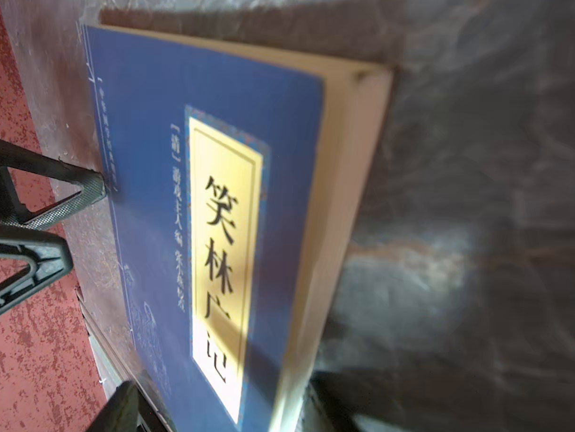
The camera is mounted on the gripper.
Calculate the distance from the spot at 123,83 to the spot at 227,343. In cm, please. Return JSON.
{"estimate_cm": 9.0}
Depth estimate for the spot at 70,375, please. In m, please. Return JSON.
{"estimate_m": 0.429}
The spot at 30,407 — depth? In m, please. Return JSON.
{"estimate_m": 0.391}
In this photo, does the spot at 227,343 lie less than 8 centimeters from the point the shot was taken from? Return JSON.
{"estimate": false}
